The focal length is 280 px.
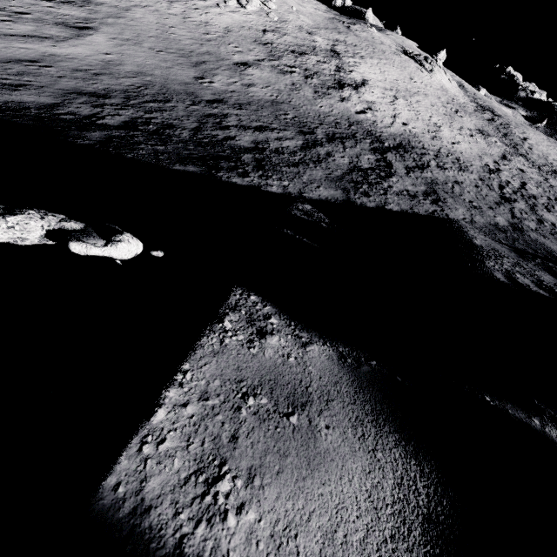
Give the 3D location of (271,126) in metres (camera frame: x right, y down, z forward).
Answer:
(-0.31, -6.46, 11.84)

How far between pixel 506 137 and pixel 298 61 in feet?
75.6

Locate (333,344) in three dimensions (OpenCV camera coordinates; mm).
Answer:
(366, 435, 1844)

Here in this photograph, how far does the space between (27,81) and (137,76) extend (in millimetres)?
4324

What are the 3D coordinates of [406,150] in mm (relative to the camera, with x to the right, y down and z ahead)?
(6842, -6796, 14844)

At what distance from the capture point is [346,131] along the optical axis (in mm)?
14156

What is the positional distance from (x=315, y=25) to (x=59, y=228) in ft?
119

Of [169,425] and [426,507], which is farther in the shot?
[426,507]

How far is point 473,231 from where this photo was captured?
340 inches

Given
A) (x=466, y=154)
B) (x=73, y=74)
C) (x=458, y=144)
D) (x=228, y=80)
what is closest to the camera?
(x=73, y=74)

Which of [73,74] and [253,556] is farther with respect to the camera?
[73,74]

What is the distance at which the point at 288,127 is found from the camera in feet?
40.4

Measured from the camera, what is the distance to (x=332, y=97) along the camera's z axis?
17578 mm

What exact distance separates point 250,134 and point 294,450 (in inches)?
453

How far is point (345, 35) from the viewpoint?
2908cm

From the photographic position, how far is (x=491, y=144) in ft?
77.1

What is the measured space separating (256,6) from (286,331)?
32.0 meters

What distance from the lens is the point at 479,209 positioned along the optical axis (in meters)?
11.4

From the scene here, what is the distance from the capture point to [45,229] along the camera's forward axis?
5.49ft

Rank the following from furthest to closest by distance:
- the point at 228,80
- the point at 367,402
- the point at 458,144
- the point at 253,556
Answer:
the point at 458,144
the point at 228,80
the point at 367,402
the point at 253,556

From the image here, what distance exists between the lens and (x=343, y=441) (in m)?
1.20

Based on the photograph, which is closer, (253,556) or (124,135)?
(253,556)

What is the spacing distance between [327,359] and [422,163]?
1560cm
